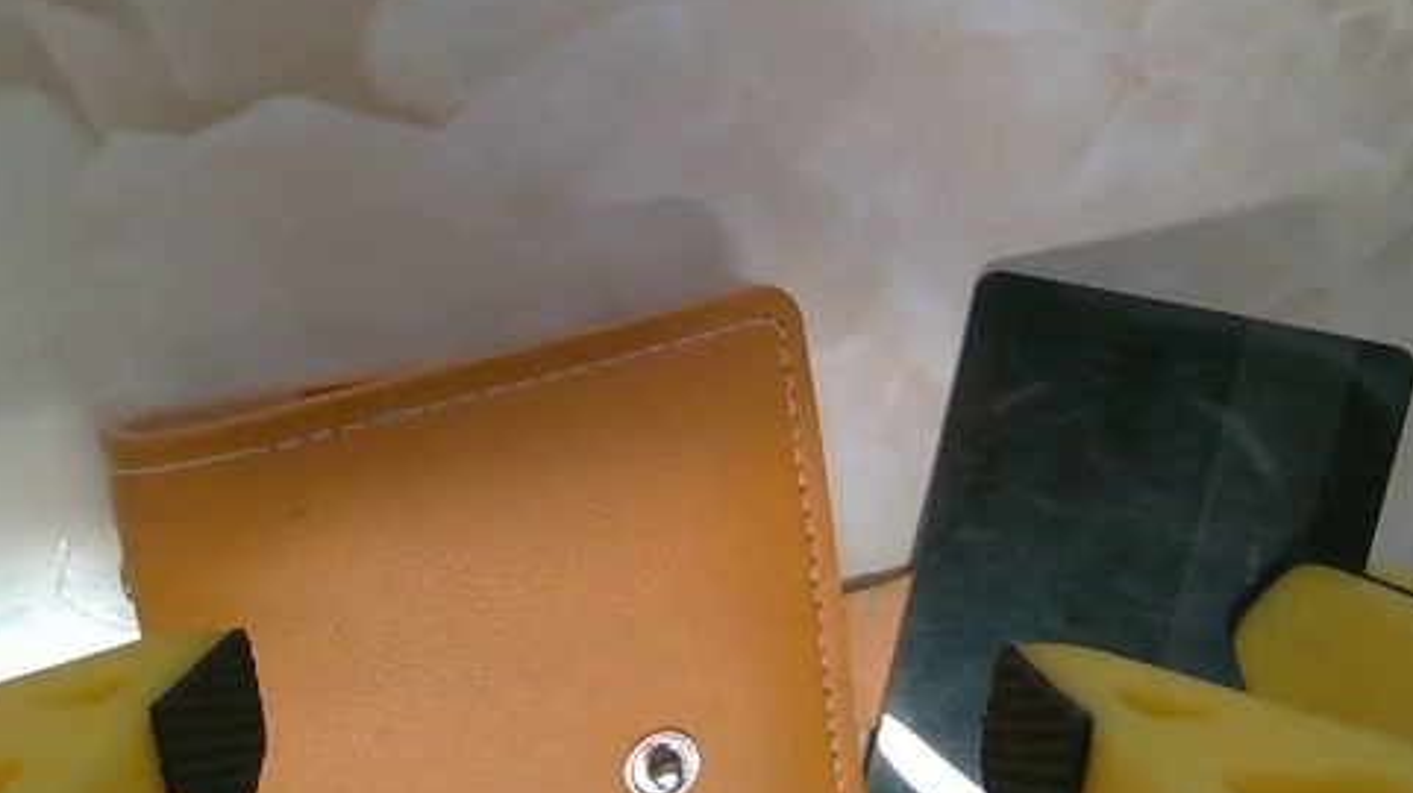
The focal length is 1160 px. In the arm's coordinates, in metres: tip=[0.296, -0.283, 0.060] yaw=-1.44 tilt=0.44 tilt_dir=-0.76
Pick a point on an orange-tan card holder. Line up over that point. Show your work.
Orange-tan card holder: pixel (533, 588)
Where the gripper would land: (520, 544)
Offset right in the image: about 0.001 m
Offset up in the image: about -0.005 m
Image right, in the arm's axes = (cos(yaw), sin(yaw)) = (cos(-1.44), sin(-1.44)) = (0.130, -0.991)
Image up, in the arm's axes = (-sin(yaw), cos(yaw)) = (0.991, 0.130)
Move = offset right * image right + offset up * image up = 0.001 * (0.130, -0.991) + (-0.005) * (0.991, 0.130) = (-0.005, -0.002) m
Goal = tip + move = (0.296, -0.283) + (-0.005, -0.002) = (0.291, -0.285) m
Length of the move = sqrt((-0.005)^2 + (-0.002)^2) = 0.005 m
Lined up before moving (within 0.02 m)? 0.005 < 0.02, so yes
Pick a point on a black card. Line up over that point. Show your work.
Black card: pixel (1147, 453)
Where the gripper would land: (520, 544)
Offset right in the image: about 0.084 m
Offset up in the image: about 0.001 m
Image right, in the arm's axes = (cos(yaw), sin(yaw)) = (cos(-1.44), sin(-1.44)) = (0.130, -0.991)
Image up, in the arm's axes = (-sin(yaw), cos(yaw)) = (0.991, 0.130)
Move = offset right * image right + offset up * image up = 0.084 * (0.130, -0.991) + 0.001 * (0.991, 0.130) = (0.012, -0.083) m
Goal = tip + move = (0.296, -0.283) + (0.012, -0.083) = (0.308, -0.366) m
Length of the move = sqrt(0.012^2 + (-0.083)^2) = 0.084 m
Lined up before moving (within 0.02 m)? 0.084 >= 0.02, so no
